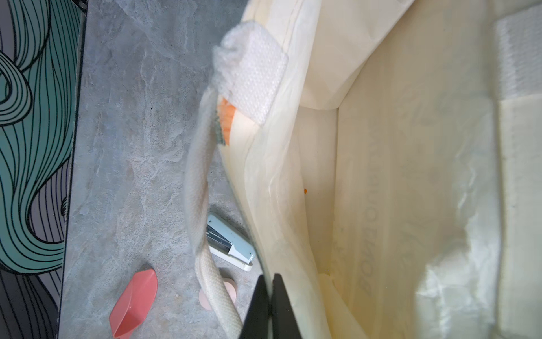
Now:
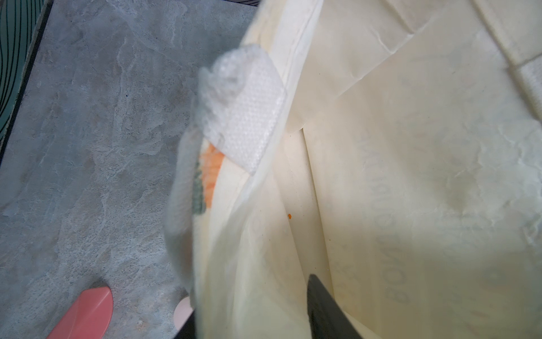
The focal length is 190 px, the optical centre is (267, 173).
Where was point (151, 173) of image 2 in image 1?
[176, 178]
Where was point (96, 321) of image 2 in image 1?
[147, 293]
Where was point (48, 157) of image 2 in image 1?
[101, 168]
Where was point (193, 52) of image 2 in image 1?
[205, 54]
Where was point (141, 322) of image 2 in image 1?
[177, 295]
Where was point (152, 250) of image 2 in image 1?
[182, 242]
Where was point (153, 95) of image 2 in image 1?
[173, 105]
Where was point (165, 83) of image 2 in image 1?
[182, 91]
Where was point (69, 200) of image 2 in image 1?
[119, 202]
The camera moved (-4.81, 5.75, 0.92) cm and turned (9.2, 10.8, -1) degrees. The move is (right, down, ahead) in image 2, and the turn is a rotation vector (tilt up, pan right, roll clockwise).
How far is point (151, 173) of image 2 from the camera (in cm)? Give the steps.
Match in image 1: (176, 178)
Lens distortion: small
Corrected for the turn = (176, 178) rotated by (-9.2, -10.8, 1) degrees = (124, 209)
Parallax in y = 209 − 173 = 36 px
Pixels from centre = 209 − 173 = 36 px
Depth = (focal length × move down − pixels from centre × move ahead) ÷ parallax = (190 × 5.75 − 36 × 0.92) ÷ 36 = (1092.5 − 33.12) ÷ 36 = 1059.38 ÷ 36 = 29.4 cm
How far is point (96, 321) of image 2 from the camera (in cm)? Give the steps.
Match in image 1: (147, 293)
Lens distortion: small, but non-square pixels can throw off triangulation
Depth by eye ≈ 22.4 cm
